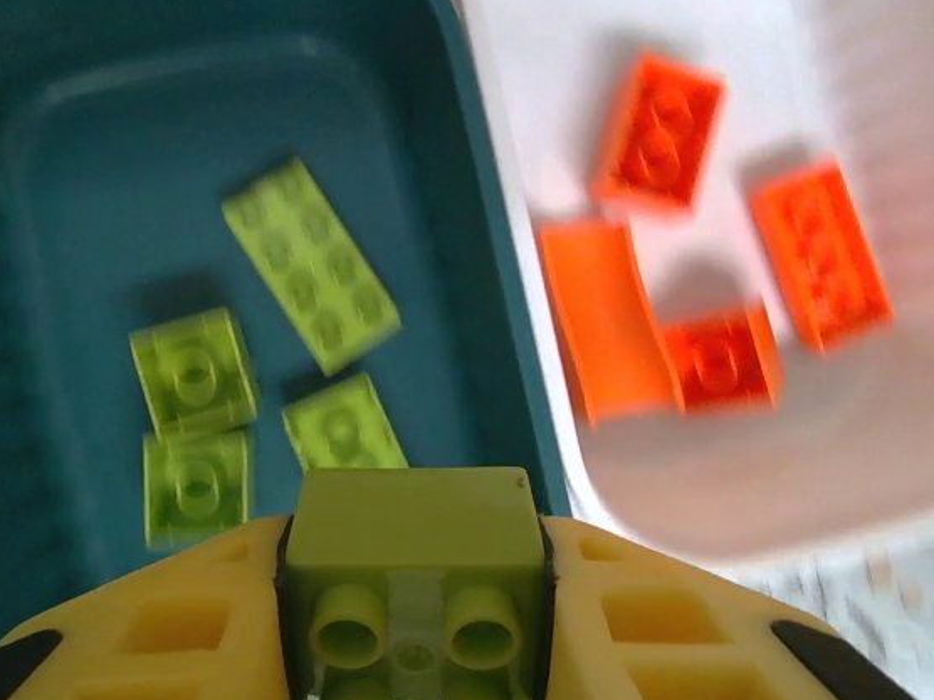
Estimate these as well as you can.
**Which is it in the photo: is the teal container seen at (73,84) to the left or to the right of the green lego seen at (283,219)?**
left

**Which way along the image's horizontal axis does the light green brick seen at (338,428) need to go to meet the teal container seen at (73,84)? Reply with left or right.**
left

**Is a gripper opening of 0.061 m too small to fit around the green lego seen at (283,219)?**
no

**Ignoring horizontal offset, is the teal container seen at (73,84) down or up from the light green brick seen at (338,428) in the frame?**
up

**To drag the green lego seen at (283,219) across to the light green brick seen at (338,428), does it go up or down in the image?**
down

